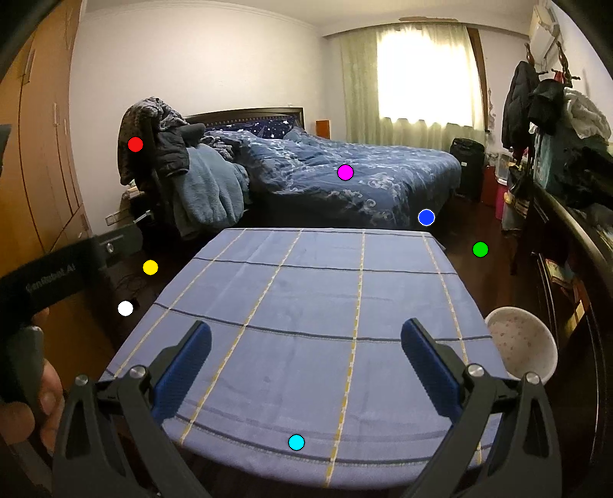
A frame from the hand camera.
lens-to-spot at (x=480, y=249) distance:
142.9 cm
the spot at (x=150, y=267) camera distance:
145.2 cm
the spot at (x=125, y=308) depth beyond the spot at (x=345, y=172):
19.7 cm
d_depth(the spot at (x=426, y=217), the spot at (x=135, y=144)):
56.5 cm
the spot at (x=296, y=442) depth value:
18.1 cm
